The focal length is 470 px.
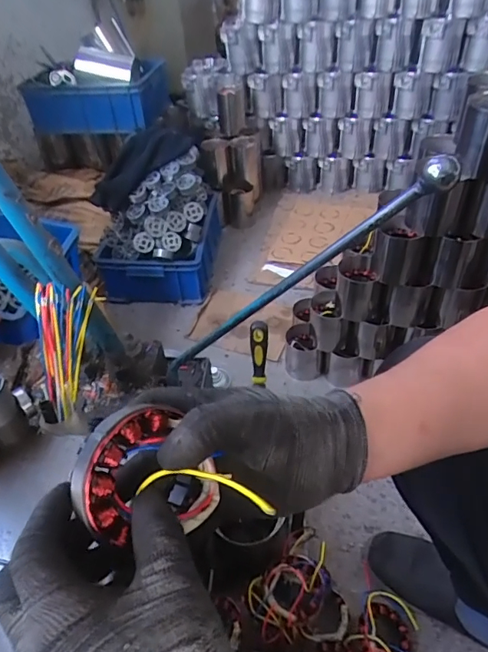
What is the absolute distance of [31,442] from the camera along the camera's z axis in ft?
1.61

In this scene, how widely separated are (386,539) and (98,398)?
0.53m

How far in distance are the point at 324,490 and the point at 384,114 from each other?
5.197 feet

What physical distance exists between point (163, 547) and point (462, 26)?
5.506 ft

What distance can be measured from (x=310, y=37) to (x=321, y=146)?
0.39 m

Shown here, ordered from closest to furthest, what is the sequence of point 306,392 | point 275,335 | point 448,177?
1. point 448,177
2. point 306,392
3. point 275,335

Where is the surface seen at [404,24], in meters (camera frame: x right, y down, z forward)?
(0.516, -0.969, 1.506)

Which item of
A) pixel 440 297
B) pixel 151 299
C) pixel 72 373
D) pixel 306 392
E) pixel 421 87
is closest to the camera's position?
pixel 72 373

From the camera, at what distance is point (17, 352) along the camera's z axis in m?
0.71

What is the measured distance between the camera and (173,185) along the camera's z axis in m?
1.24

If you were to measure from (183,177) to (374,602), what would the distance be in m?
1.03

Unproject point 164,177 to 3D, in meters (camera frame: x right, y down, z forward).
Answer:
(-0.210, -0.395, 1.240)

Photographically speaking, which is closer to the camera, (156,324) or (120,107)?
(156,324)

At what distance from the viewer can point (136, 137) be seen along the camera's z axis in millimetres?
1253

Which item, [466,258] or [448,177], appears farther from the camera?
[466,258]

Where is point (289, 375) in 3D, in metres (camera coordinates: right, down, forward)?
(0.107, 0.115, 1.103)

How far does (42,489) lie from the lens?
44.8 centimetres

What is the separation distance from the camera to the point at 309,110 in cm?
172.9

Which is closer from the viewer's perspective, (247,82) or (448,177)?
(448,177)

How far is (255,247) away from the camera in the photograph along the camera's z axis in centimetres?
151.8

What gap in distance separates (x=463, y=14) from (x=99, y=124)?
114.6cm

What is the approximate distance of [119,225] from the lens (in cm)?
124.9

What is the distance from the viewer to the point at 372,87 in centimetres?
159.1
